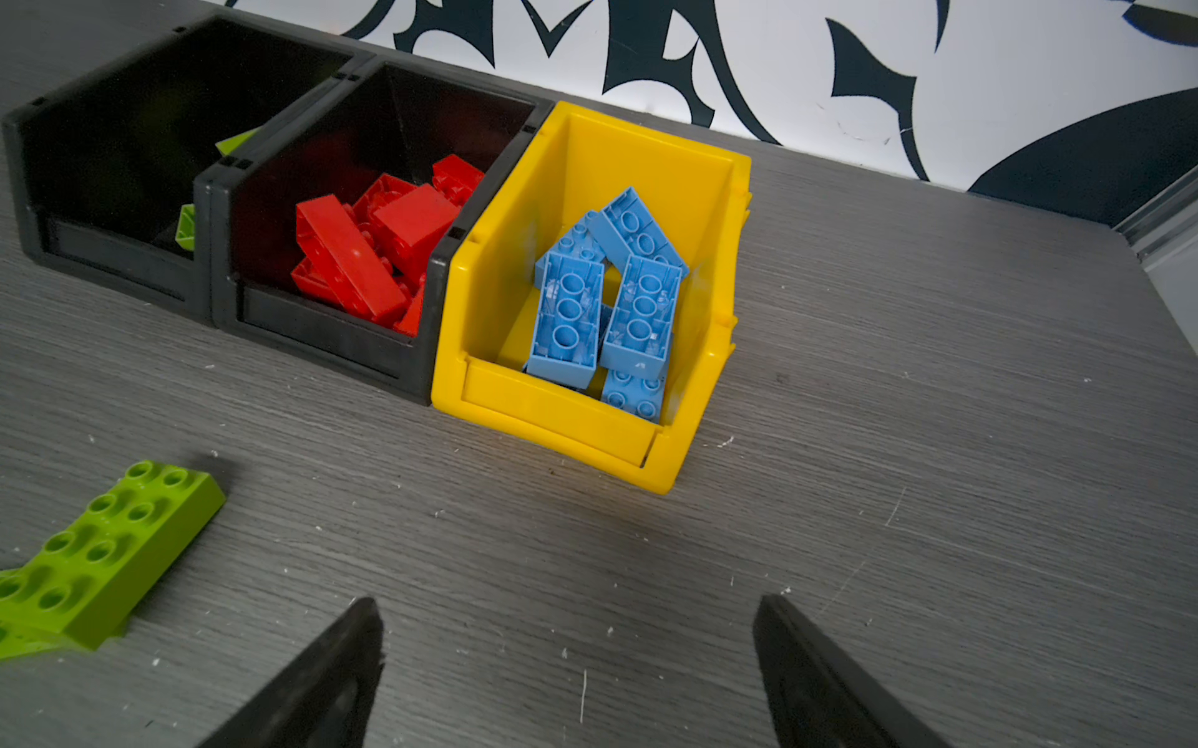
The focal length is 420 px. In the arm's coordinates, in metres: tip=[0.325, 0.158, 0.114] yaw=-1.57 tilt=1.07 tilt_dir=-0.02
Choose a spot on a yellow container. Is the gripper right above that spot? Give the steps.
Yellow container: pixel (593, 154)
Where the gripper would land: (562, 650)
Offset right in the picture ≈ 0.016 m
Offset up in the picture ≈ 0.240 m
Picture right, in the arm's axes = (cos(yaw), sin(yaw)) = (cos(-1.57), sin(-1.57)) = (0.001, -1.000)
Picture up, in the arm's axes = (-sin(yaw), cos(yaw)) = (1.000, 0.001)
Move = offset right · picture right + offset up · picture up = 0.016 · (0.001, -1.000) + 0.240 · (1.000, 0.001) = (0.240, -0.016) m
Target = tip + move = (0.325, 0.158) + (0.240, -0.016) = (0.565, 0.142) m
Length of the move = √(0.240² + (-0.016)²) = 0.241 m
Lined up (within 0.02 m)? 0.241 ≥ 0.02, so no
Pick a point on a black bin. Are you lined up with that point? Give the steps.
Black bin: pixel (422, 110)
Where the gripper would land: (562, 650)
Offset right in the picture ≈ -0.096 m
Offset up in the picture ≈ 0.282 m
Picture right, in the arm's axes = (cos(yaw), sin(yaw)) = (cos(-1.57), sin(-1.57)) = (0.001, -1.000)
Picture up, in the arm's axes = (-sin(yaw), cos(yaw)) = (1.000, 0.001)
Move = offset right · picture right + offset up · picture up = -0.096 · (0.001, -1.000) + 0.282 · (1.000, 0.001) = (0.282, 0.096) m
Target = tip + move = (0.325, 0.158) + (0.282, 0.096) = (0.607, 0.254) m
Length of the move = √(0.282² + 0.096²) = 0.298 m
Lined up (within 0.02 m)? 0.298 ≥ 0.02, so no
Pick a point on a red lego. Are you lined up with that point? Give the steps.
Red lego: pixel (455, 177)
Where the gripper would land: (562, 650)
Offset right in the picture ≈ -0.075 m
Offset up in the picture ≈ 0.254 m
Picture right, in the arm's axes = (cos(yaw), sin(yaw)) = (cos(-1.57), sin(-1.57)) = (0.001, -1.000)
Picture up, in the arm's axes = (-sin(yaw), cos(yaw)) = (1.000, 0.001)
Move = offset right · picture right + offset up · picture up = -0.075 · (0.001, -1.000) + 0.254 · (1.000, 0.001) = (0.254, 0.075) m
Target = tip + move = (0.325, 0.158) + (0.254, 0.075) = (0.579, 0.233) m
Length of the move = √(0.254² + 0.075²) = 0.265 m
Lined up (within 0.02 m)? 0.265 ≥ 0.02, so no
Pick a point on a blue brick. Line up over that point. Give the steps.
Blue brick: pixel (626, 229)
Where the gripper would land: (562, 650)
Offset right in the picture ≈ 0.036 m
Offset up in the picture ≈ 0.200 m
Picture right, in the arm's axes = (cos(yaw), sin(yaw)) = (cos(-1.57), sin(-1.57)) = (0.001, -1.000)
Picture up, in the arm's axes = (-sin(yaw), cos(yaw)) = (1.000, 0.001)
Move = offset right · picture right + offset up · picture up = 0.036 · (0.001, -1.000) + 0.200 · (1.000, 0.001) = (0.200, -0.036) m
Target = tip + move = (0.325, 0.158) + (0.200, -0.036) = (0.525, 0.122) m
Length of the move = √(0.200² + (-0.036)²) = 0.203 m
Already lined up (within 0.02 m)? 0.203 ≥ 0.02, so no
